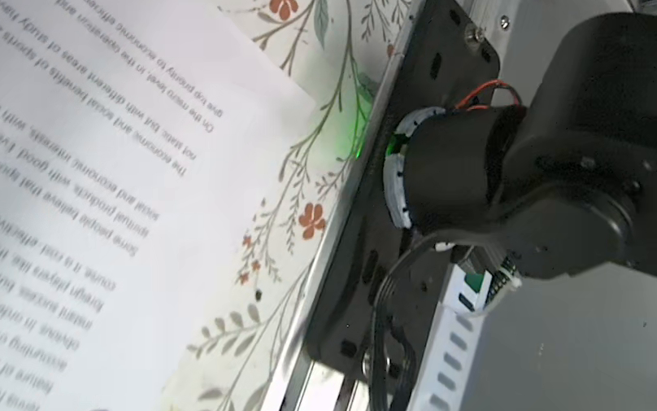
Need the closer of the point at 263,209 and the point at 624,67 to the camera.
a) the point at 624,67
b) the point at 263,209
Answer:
a)
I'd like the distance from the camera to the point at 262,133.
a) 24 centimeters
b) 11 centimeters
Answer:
a)
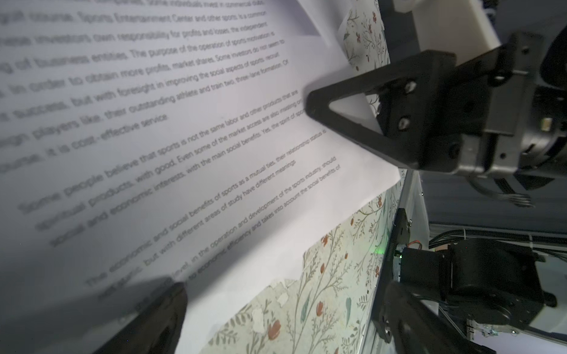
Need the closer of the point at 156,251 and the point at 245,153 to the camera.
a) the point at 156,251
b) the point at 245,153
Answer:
a)
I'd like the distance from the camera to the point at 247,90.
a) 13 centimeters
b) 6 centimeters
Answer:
a)
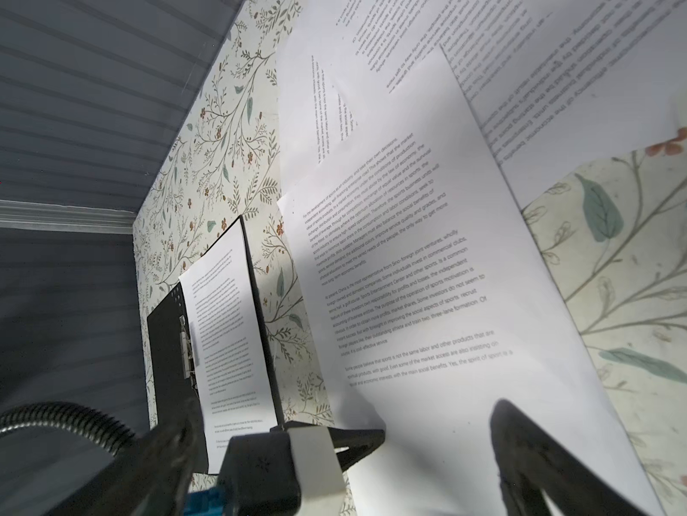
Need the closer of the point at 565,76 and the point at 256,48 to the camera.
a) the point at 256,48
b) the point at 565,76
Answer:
b)
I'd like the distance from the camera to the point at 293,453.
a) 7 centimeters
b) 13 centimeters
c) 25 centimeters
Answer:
b)
